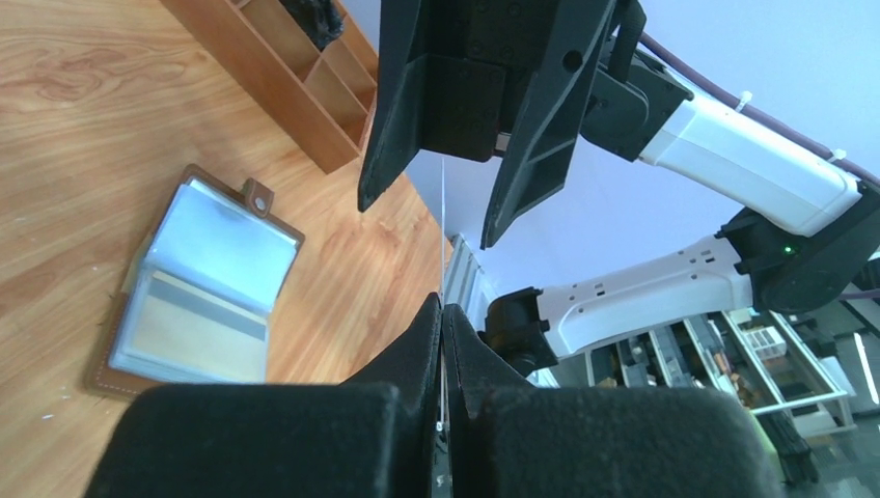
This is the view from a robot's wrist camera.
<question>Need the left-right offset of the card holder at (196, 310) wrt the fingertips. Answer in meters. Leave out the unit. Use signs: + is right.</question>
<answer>-0.162</answer>
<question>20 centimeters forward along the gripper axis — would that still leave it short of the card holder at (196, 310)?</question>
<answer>nope</answer>
